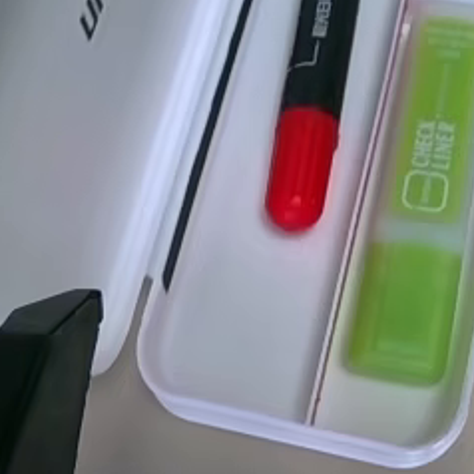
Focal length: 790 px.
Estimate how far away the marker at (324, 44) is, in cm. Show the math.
Actual span ≈ 1.7 cm
Opposite edges: (294, 39), (351, 50)
Span in pixels = √((351 − 294)² + (50 − 39)²) = 58 px
Depth = focal length × actual span ÷ span in pixels = 790 × 1.7 ÷ 58 = 23.2 cm
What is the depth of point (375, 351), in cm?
20.6
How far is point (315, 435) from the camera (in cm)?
19.9
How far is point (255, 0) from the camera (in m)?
0.25
